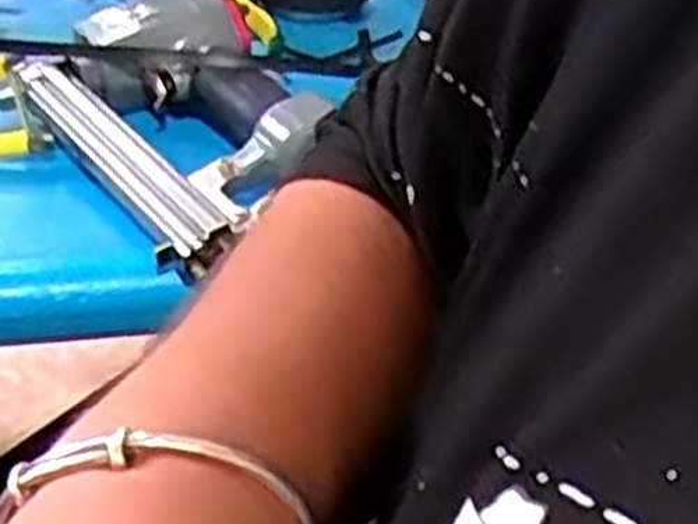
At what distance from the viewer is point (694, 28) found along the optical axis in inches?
8.55

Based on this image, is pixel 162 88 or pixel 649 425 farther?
pixel 162 88

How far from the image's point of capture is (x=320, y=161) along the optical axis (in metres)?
0.362

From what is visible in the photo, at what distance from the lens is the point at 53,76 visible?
2.239 feet

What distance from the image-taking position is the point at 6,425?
102.4cm

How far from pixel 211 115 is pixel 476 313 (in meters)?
0.469

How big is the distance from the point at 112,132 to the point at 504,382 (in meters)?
0.504

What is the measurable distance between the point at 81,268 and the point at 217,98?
0.537 feet

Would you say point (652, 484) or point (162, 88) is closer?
point (652, 484)

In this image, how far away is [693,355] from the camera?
0.184 m

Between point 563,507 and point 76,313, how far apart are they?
0.414 metres

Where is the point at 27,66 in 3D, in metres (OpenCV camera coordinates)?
(-0.207, -0.127, 0.690)

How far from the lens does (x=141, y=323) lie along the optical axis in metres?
0.573

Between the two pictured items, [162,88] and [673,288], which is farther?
[162,88]

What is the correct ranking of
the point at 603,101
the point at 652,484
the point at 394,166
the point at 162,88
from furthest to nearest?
the point at 162,88 > the point at 394,166 > the point at 603,101 > the point at 652,484

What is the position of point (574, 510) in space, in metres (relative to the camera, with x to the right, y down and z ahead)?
(0.037, 0.041, 0.187)

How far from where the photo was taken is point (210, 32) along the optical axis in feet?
2.278

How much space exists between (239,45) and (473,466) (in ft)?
1.777

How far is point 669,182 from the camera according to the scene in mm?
194

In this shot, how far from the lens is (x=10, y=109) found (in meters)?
0.675

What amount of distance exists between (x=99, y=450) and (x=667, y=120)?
0.397 ft

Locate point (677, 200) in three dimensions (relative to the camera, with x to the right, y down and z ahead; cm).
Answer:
(5.4, -1.0, 19.2)

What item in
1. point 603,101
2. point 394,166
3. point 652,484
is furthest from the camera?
point 394,166
